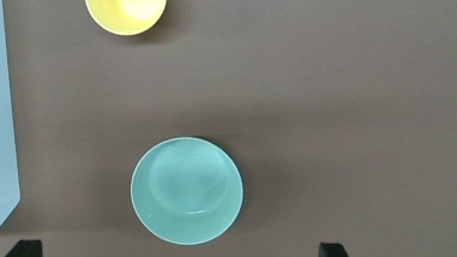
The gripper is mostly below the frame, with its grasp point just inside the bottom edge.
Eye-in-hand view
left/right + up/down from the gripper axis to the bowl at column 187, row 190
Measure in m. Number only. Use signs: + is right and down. -0.019, 0.105
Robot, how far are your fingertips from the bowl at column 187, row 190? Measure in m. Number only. 0.380
